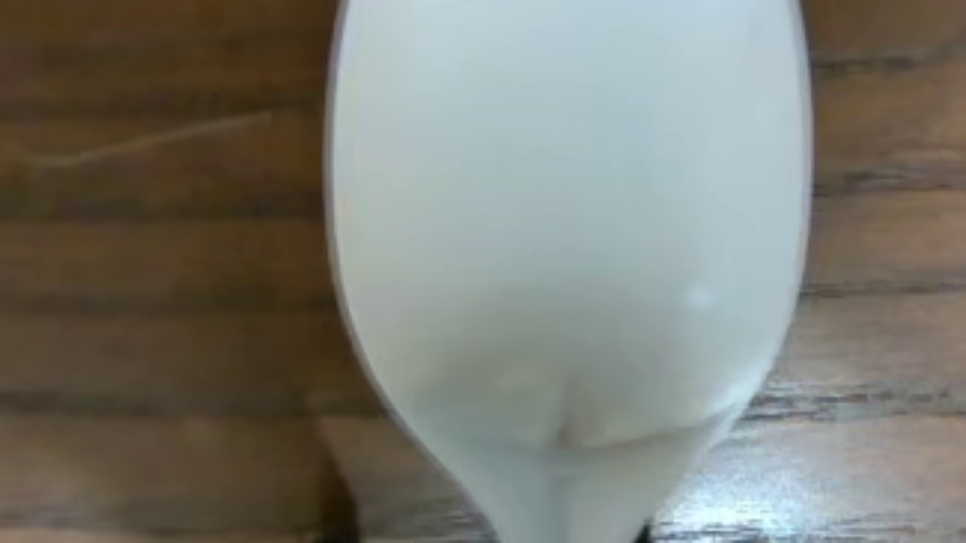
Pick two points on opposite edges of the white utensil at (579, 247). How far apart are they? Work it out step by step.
True size ≈ 4.0 cm
Edges: (335, 247), (803, 247)
Size in the image = 803 − 335 = 468 px
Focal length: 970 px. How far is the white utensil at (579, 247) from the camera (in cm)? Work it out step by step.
Depth = focal length × true size / size in the image = 970 × 4.0 / 468 = 8.3 cm
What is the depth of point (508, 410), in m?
0.085
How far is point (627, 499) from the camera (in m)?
0.089
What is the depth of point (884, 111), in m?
0.083
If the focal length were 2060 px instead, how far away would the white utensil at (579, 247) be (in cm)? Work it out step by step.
Depth = focal length × true size / size in the image = 2060 × 4.0 / 468 = 17.6 cm
